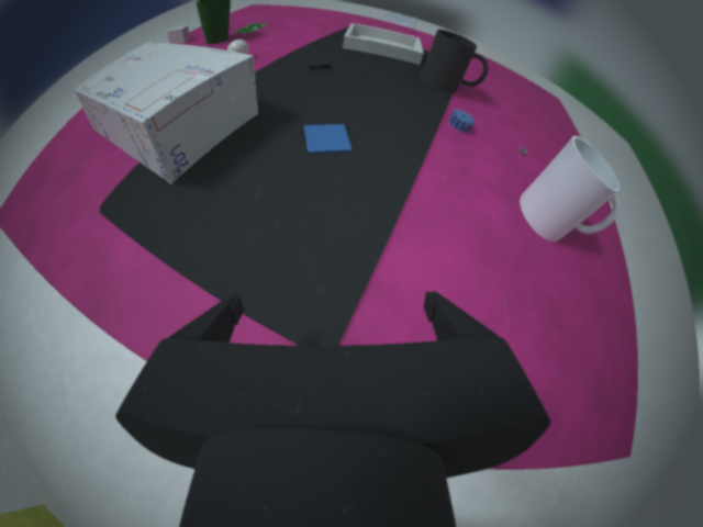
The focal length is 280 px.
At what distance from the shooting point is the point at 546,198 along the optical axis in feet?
0.864

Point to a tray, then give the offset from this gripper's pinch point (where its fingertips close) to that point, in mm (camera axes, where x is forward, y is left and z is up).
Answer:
[383, 47], offset (282, -75, 450)

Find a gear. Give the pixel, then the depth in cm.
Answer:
(461, 121), 34.4 cm

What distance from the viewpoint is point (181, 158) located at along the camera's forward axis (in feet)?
0.780

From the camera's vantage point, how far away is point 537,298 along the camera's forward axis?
0.833 feet

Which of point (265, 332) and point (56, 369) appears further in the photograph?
point (56, 369)

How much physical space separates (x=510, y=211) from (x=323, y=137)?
24.4 centimetres

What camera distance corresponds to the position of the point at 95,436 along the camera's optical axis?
22.65 inches

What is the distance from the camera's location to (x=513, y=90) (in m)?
0.510

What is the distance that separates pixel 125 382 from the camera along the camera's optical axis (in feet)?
2.324

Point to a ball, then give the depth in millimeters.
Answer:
(238, 46), 352 millimeters

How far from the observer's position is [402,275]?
24.1 cm

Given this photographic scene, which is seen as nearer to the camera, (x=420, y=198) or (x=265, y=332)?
(x=265, y=332)

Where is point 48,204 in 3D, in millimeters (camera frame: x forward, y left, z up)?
(208, 416, 81)

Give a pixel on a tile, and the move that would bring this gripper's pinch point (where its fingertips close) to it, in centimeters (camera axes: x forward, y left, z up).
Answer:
[326,138], offset (14.8, 1.8, 16.5)

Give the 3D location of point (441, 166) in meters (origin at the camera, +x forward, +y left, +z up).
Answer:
(0.314, -0.110, 0.119)

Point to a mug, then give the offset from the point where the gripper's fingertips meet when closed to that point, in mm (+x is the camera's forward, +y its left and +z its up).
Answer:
(570,192), offset (81, -252, 99)

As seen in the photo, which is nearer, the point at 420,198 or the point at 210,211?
the point at 210,211

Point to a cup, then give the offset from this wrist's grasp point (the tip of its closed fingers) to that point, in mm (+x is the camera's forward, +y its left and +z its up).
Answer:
(214, 20), offset (213, 271, 522)

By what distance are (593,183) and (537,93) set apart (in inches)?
23.73

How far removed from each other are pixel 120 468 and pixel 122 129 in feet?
3.728

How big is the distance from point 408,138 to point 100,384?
125.6 centimetres

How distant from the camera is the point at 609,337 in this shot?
0.814 ft
